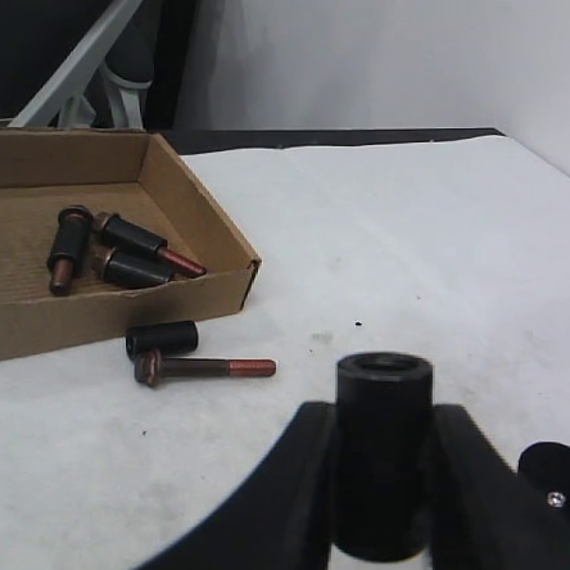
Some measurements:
What length does the black sleeve have? Reply in plain English.
The estimated length of the black sleeve is 3.6 centimetres.
Ignore everything else; how wide is the black sleeve? Reply in plain English.
The black sleeve measures 1.5 centimetres across.
